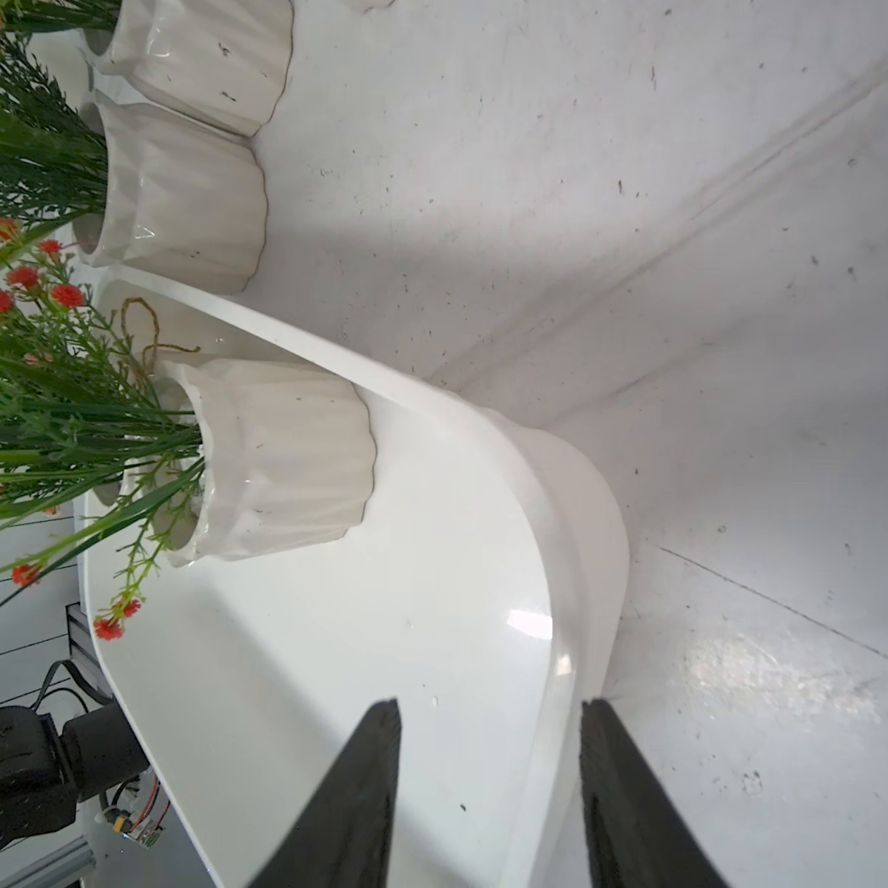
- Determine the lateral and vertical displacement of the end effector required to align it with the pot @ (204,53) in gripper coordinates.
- left by 0.149m / up by 0.141m
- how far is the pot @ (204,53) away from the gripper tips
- 0.323m
